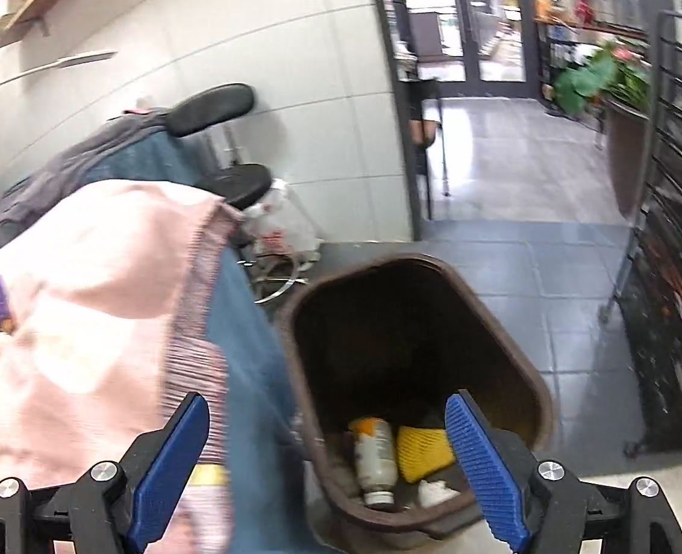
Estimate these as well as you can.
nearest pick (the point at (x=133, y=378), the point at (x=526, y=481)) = point at (x=526, y=481)
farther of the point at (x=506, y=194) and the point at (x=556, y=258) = point at (x=506, y=194)
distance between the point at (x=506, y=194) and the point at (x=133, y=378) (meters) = 2.04
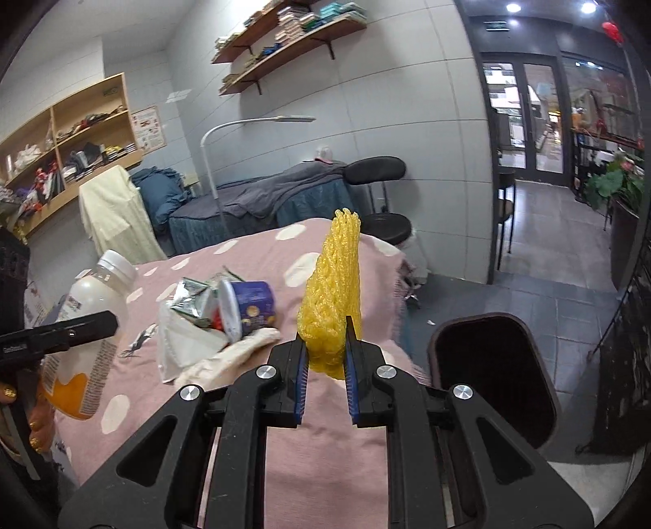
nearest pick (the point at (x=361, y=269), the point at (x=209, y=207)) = point at (x=361, y=269)
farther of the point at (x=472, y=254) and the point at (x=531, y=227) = point at (x=531, y=227)
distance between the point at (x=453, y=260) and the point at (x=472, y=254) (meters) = 0.12
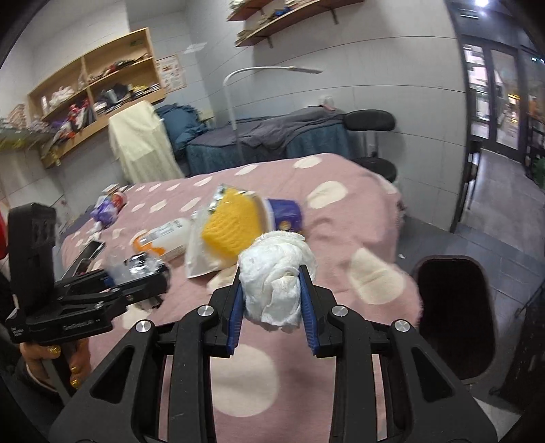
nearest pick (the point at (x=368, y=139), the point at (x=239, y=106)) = point at (x=368, y=139)
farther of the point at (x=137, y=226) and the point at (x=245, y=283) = point at (x=137, y=226)
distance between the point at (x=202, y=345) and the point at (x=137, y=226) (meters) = 0.66
